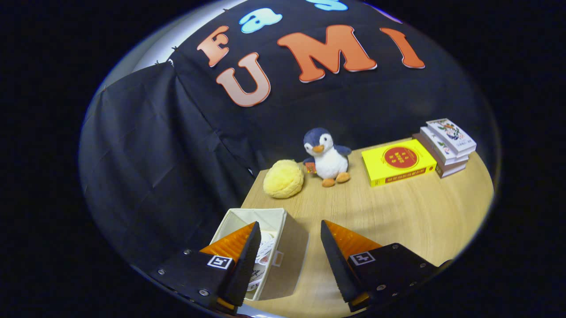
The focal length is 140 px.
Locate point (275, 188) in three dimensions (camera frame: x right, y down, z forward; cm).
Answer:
(-4.5, 9.7, 51.9)

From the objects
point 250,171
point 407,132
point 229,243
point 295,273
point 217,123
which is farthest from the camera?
point 250,171

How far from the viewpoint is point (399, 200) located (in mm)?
323

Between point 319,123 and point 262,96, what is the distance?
344mm

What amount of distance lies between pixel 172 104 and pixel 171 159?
0.467 metres

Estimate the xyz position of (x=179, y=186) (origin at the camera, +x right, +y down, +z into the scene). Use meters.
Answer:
(-0.653, 0.148, 0.686)

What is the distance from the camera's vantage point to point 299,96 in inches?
24.34

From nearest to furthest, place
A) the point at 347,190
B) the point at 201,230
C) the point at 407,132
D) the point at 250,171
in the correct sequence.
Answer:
1. the point at 347,190
2. the point at 407,132
3. the point at 201,230
4. the point at 250,171

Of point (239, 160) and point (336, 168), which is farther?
point (239, 160)

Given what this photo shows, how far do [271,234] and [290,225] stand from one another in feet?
0.500

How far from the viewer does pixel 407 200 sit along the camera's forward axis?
1.004 ft

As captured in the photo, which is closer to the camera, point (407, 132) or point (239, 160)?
point (407, 132)

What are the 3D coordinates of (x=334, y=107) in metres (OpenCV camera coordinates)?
(0.217, -0.304, 0.601)

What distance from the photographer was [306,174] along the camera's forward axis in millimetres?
625

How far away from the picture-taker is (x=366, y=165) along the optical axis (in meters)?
0.457

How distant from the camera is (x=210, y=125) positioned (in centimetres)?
90.4

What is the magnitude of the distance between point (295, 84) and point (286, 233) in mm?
667

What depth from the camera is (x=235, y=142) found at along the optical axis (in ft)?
3.219

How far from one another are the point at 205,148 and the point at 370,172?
970 mm

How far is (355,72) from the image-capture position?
0.436m

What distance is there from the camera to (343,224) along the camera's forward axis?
1.188 feet

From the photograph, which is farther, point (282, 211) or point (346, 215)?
point (346, 215)

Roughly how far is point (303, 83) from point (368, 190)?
1.875ft
